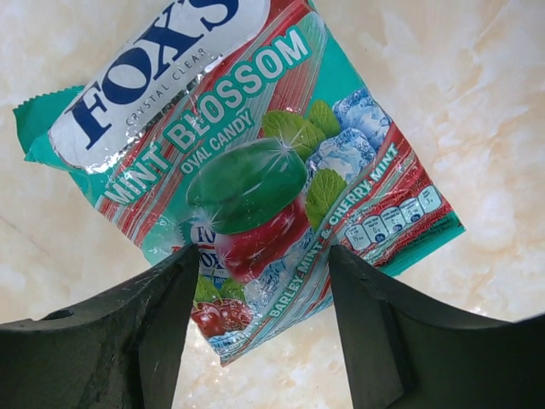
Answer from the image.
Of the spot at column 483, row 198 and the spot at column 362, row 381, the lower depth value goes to the spot at column 362, row 381.
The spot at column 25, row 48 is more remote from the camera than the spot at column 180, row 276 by 3 cm.
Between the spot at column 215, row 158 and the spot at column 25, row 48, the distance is 11 cm.
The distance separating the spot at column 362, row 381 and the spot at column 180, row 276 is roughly 7 cm.
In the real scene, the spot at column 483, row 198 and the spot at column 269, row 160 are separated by 11 cm, point to point.
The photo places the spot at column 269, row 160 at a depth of 13 cm.
